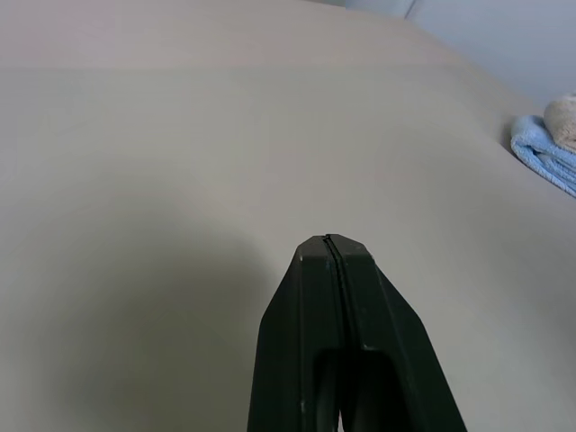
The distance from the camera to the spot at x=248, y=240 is 15.7 cm.
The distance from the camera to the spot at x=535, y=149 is 35.1 cm.
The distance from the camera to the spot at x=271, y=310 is 7.1 cm.
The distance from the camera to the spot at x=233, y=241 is 15.4 cm.
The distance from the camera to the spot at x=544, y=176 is 35.0 cm.
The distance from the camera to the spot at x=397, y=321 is 6.3 cm.
